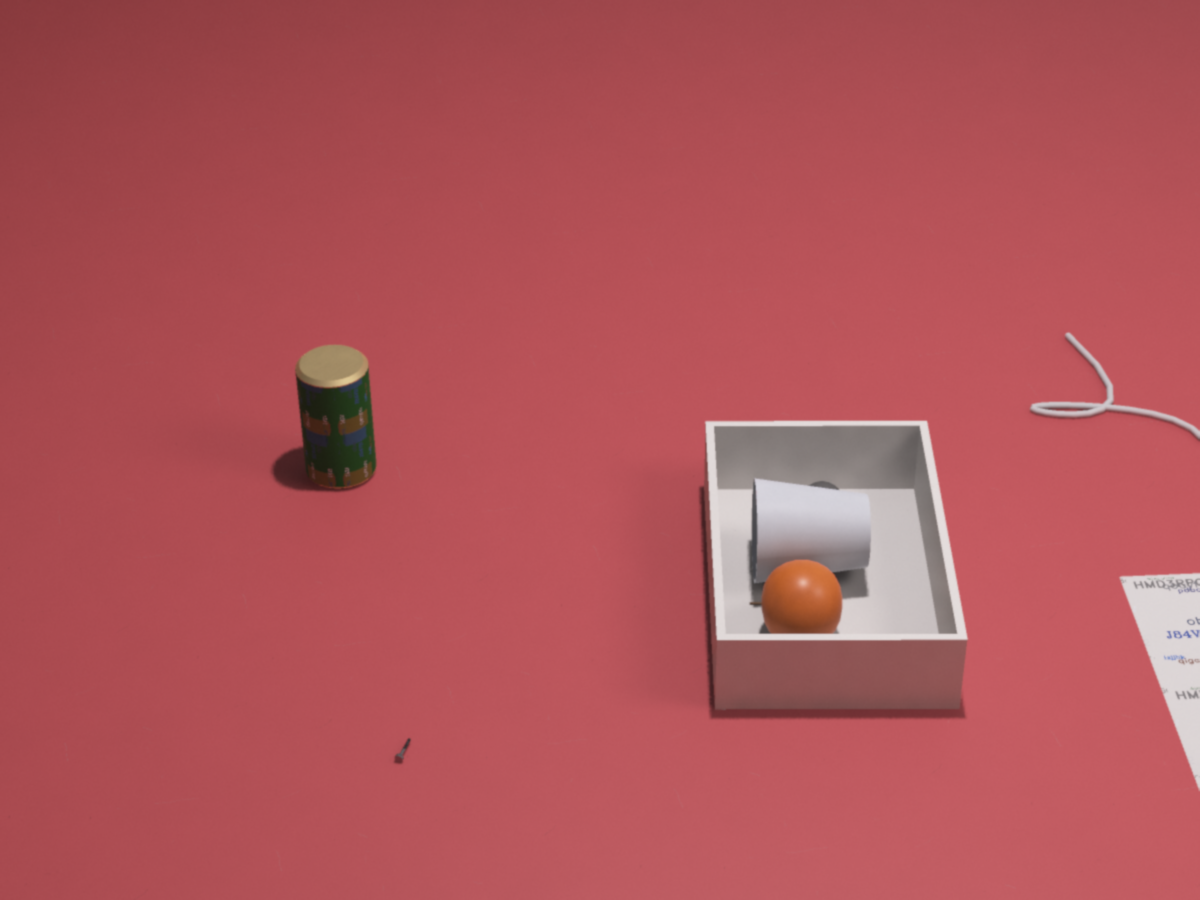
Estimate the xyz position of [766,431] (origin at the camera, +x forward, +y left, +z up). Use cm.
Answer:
(206.2, -15.1, 1.7)

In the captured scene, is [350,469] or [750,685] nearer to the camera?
[750,685]

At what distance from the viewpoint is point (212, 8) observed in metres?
2.937

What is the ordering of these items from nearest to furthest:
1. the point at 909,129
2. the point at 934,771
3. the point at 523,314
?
the point at 934,771, the point at 523,314, the point at 909,129

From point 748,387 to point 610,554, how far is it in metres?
0.293

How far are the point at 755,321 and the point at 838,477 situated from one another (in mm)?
294

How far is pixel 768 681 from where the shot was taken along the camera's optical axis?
6.068 feet

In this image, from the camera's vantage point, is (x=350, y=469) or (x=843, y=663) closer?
(x=843, y=663)

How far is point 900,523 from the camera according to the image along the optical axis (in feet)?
6.755

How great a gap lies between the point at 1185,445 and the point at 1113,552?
187 millimetres

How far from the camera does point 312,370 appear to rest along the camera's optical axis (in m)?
2.053

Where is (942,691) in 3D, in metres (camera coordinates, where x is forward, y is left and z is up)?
(1.855, -0.279, -0.196)

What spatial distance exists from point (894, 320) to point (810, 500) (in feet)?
1.440

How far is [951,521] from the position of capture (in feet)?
6.776

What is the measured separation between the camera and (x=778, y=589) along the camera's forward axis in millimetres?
1888

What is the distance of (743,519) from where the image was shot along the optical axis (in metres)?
2.065

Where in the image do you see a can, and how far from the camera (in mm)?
(336, 416), 2058 mm

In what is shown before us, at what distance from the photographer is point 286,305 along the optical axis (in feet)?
7.763
